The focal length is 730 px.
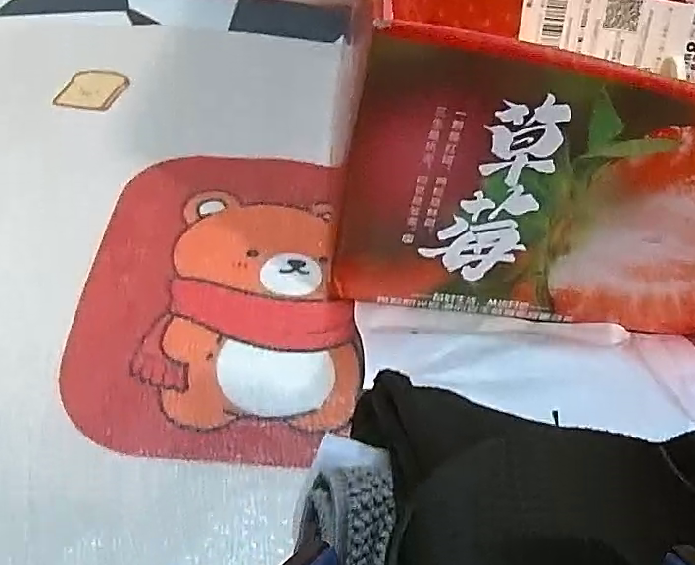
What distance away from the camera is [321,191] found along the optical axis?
14.57 inches

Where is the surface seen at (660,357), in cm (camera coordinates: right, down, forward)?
(14.2, 3.3, 31.2)

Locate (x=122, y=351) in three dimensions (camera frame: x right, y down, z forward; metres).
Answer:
(-0.091, 0.025, 0.284)

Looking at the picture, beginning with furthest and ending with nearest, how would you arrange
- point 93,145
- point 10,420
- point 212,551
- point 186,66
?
point 186,66, point 93,145, point 10,420, point 212,551

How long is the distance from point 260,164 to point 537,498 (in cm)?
26.6

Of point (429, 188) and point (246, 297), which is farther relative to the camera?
point (246, 297)

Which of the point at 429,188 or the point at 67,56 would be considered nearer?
the point at 429,188

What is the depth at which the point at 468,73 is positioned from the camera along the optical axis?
0.237m

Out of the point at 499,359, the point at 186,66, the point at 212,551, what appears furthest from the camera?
the point at 186,66

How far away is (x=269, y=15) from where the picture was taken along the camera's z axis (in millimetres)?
520

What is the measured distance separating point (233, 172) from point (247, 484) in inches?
7.03

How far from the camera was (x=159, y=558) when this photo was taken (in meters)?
0.225

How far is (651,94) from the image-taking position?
237mm

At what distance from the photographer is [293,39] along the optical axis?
19.22 inches

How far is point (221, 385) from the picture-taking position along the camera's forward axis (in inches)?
10.94

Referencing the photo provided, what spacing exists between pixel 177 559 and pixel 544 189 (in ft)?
0.610

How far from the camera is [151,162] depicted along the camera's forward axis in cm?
37.1

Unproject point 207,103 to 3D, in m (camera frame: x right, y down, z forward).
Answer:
(-0.084, -0.105, 0.418)

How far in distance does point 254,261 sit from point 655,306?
0.182 meters

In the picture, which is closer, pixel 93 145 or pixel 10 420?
pixel 10 420

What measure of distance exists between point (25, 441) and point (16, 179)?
0.521 feet

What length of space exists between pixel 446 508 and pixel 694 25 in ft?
1.356

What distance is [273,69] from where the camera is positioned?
1.495 feet
